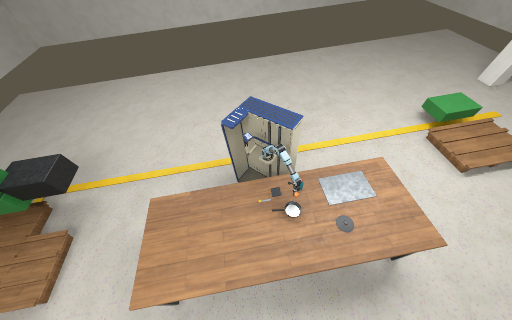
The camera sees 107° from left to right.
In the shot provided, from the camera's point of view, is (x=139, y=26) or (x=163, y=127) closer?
(x=163, y=127)

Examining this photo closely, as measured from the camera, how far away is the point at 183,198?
2302 mm

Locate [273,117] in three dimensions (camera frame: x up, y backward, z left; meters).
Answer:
(0.483, -2.157, -0.199)

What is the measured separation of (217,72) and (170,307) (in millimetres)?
5655

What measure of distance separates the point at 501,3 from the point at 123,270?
1217.0cm

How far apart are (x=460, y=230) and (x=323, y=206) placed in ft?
7.25

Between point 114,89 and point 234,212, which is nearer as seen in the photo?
point 234,212

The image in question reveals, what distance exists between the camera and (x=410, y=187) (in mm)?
3081

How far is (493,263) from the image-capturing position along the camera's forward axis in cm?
238.7

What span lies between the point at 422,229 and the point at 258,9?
9.99 m

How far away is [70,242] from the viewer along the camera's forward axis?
2912 millimetres

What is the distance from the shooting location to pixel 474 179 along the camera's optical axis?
3.08 meters

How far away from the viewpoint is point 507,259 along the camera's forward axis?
240.2cm

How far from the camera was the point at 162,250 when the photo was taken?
195.6 centimetres

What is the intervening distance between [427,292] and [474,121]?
3.33 meters

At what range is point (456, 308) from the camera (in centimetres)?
215.8

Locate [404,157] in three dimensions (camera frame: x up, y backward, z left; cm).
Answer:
(4.5, -343.9, -269.1)

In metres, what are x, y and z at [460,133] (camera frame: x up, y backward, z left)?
(0.482, -3.451, -3.719)

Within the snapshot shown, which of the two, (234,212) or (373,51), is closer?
(234,212)

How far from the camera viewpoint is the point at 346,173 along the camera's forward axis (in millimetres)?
2338

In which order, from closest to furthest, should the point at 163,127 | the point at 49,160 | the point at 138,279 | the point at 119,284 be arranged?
the point at 138,279
the point at 119,284
the point at 49,160
the point at 163,127

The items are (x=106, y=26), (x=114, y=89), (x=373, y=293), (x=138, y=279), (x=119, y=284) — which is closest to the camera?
(x=138, y=279)

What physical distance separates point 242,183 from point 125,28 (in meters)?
9.98
